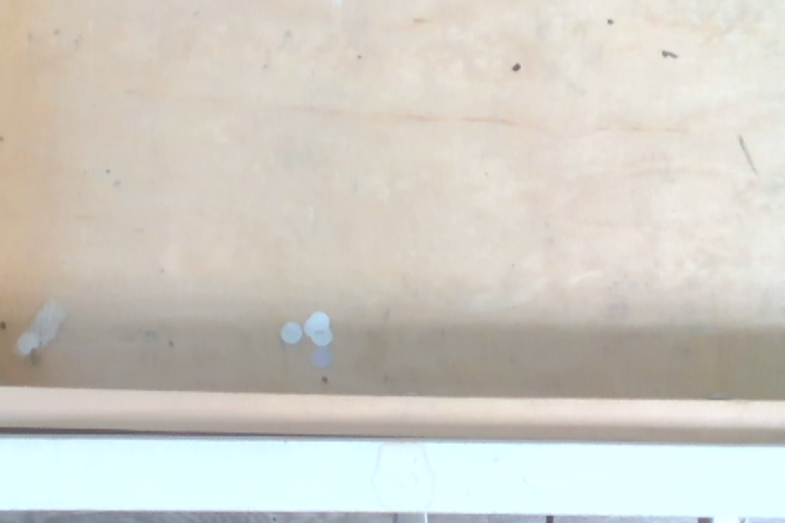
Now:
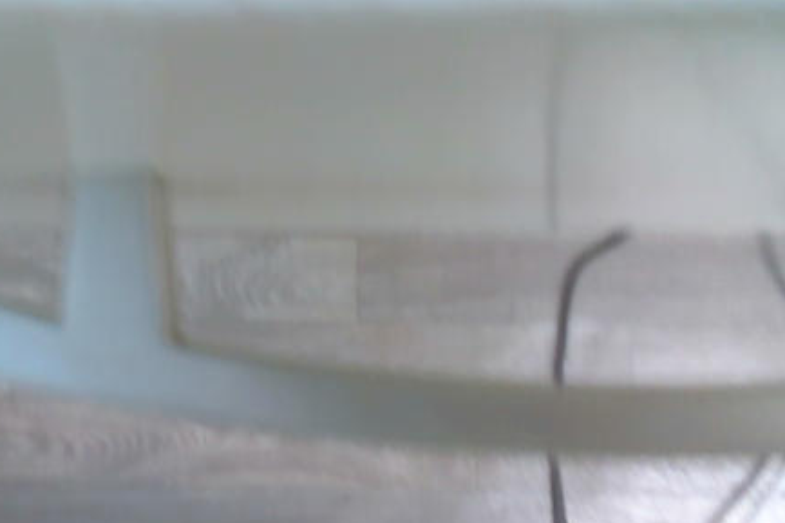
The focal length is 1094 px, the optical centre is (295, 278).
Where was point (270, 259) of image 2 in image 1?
hidden
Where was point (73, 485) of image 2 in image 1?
out of view
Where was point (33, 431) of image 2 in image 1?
[139, 513]
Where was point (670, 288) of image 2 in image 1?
hidden
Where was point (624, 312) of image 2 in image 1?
hidden
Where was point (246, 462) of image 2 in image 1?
out of view
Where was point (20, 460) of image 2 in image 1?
out of view
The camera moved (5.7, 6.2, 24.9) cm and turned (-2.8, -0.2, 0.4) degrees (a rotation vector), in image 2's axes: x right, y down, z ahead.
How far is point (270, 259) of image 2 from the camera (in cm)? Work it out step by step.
In image 1: hidden, so can't triangulate
Depth ≈ 87.7 cm
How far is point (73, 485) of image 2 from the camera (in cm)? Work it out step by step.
In image 1: out of view, so can't triangulate
Depth ≈ 87.4 cm
